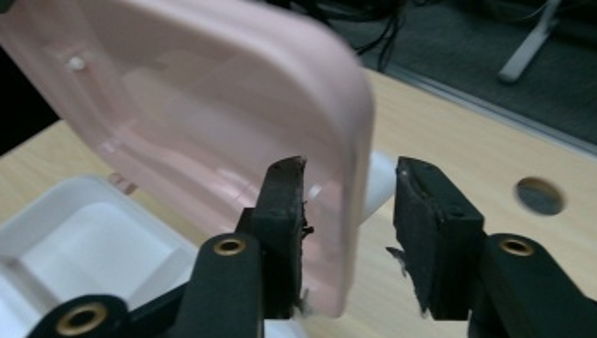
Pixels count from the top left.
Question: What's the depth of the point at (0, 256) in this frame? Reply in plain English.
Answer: The point at (0, 256) is at a depth of 0.253 meters.

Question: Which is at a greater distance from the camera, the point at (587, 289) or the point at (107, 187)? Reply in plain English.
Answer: From the camera's viewpoint, the farther of the point at (587, 289) and the point at (107, 187) is the point at (587, 289).

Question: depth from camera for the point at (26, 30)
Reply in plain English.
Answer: The depth of the point at (26, 30) is 0.207 meters.

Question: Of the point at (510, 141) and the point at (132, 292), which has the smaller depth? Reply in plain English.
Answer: Of the point at (132, 292) and the point at (510, 141), the one nearer the lens is the point at (132, 292).

